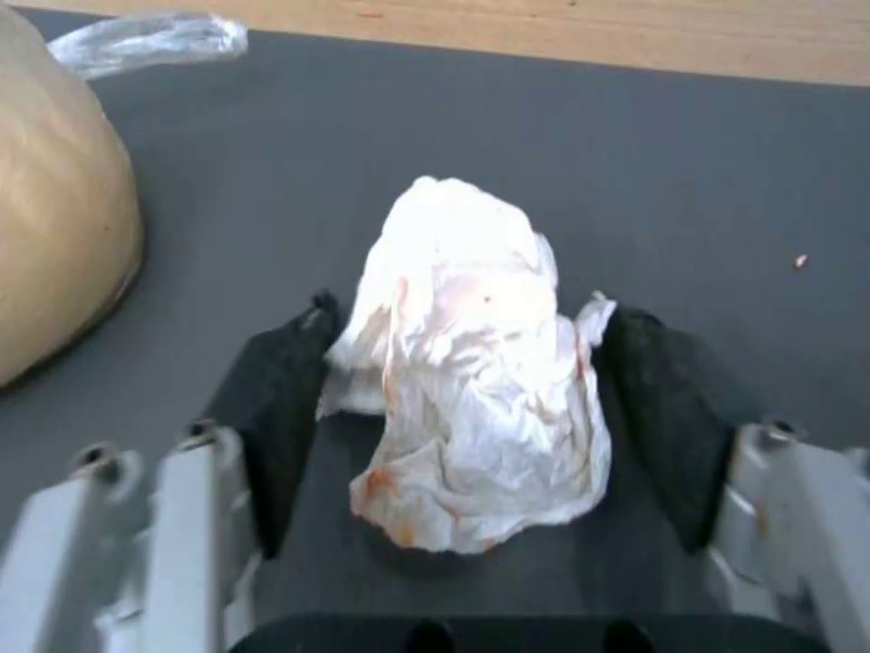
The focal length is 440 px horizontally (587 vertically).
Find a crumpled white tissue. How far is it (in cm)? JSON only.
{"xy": [475, 382], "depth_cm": 8.7}
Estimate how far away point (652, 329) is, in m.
0.103
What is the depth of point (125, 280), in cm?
12.2
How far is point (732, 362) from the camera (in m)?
0.119
